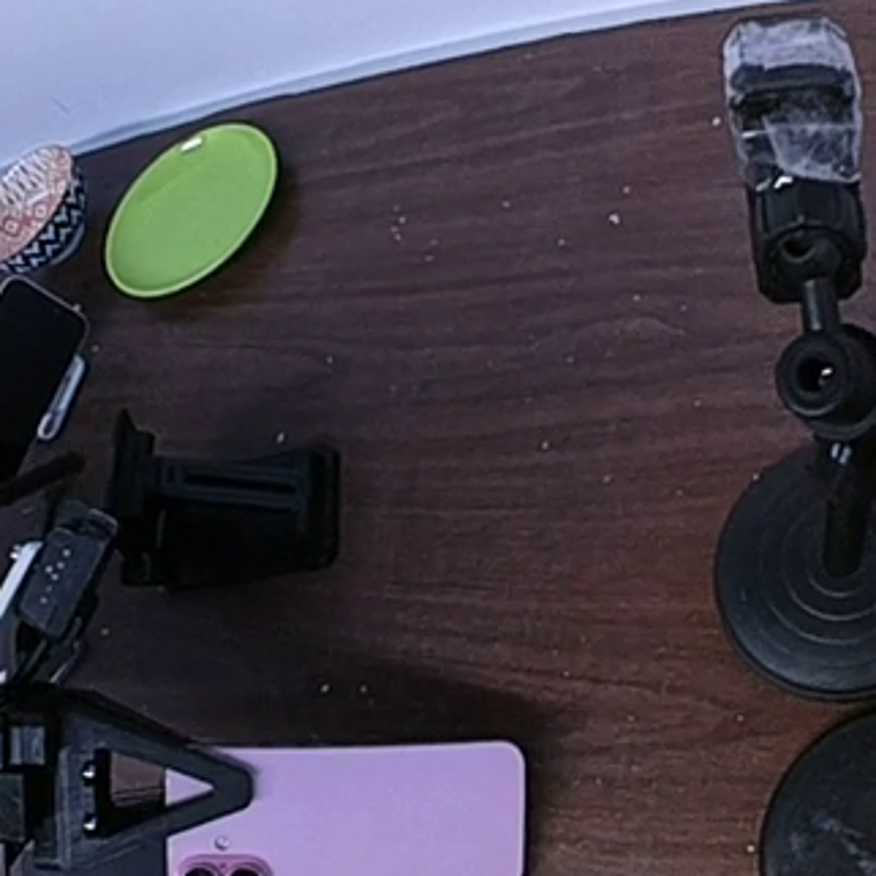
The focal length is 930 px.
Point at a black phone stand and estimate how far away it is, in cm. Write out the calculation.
Location: (254, 531)
Opposite edges: (110, 496), (339, 525)
Size in pixels = sqrt((339 - 110)^2 + (525 - 496)^2) = 231 px
Actual size ≈ 11.9 cm
Distance = focal length * actual size / size in pixels = 930 * 11.9 / 231 = 47.9 cm
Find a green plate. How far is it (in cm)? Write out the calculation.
Location: (194, 208)
Opposite edges: (116, 284), (264, 136)
Size in pixels = sqrt((264 - 116)^2 + (284 - 136)^2) = 209 px
Actual size ≈ 15.1 cm
Distance = focal length * actual size / size in pixels = 930 * 15.1 / 209 = 67.2 cm
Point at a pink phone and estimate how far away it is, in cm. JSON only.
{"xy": [344, 825], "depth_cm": 33.8}
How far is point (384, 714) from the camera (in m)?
0.423
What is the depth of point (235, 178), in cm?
65.5
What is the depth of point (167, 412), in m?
0.586
